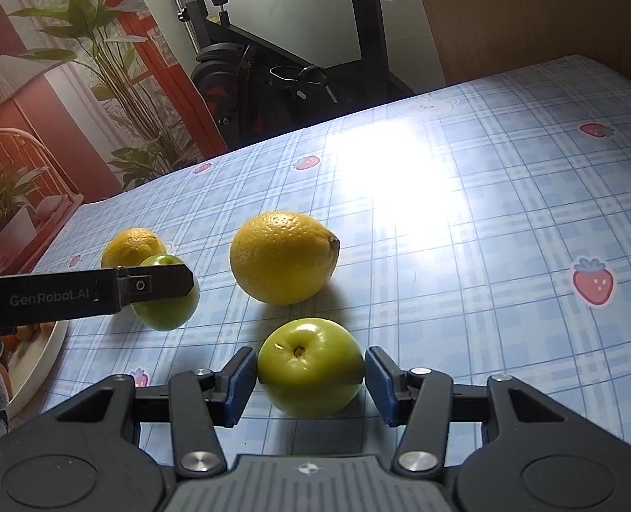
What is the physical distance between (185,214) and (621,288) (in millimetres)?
366

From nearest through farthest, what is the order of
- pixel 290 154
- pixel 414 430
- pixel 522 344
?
pixel 414 430
pixel 522 344
pixel 290 154

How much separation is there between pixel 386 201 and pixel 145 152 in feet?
2.917

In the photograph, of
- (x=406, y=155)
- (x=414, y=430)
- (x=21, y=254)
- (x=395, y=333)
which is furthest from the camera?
(x=21, y=254)

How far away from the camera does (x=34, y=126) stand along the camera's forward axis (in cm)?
66.7

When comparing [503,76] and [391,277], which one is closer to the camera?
[391,277]

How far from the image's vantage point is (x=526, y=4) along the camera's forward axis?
0.304m

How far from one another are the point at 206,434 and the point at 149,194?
443 mm

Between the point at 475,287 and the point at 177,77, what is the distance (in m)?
1.060

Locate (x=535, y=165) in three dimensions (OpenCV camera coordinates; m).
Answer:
(0.148, -0.061, 0.215)

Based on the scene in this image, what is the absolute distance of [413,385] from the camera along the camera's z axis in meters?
0.095

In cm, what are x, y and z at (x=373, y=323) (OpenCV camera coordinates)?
(3.0, 3.4, 18.6)

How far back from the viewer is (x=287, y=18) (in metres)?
1.067

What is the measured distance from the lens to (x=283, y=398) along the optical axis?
118 millimetres

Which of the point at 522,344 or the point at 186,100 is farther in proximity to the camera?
the point at 186,100

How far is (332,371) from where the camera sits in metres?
0.118

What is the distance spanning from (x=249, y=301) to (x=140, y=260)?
0.316 feet

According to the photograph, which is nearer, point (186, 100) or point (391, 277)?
point (391, 277)

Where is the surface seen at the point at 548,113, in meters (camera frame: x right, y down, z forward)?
(0.194, -0.118, 0.250)

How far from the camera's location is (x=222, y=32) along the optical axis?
3.008 feet

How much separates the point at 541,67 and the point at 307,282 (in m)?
0.361

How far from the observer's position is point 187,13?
0.898 metres

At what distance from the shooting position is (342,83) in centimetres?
88.2
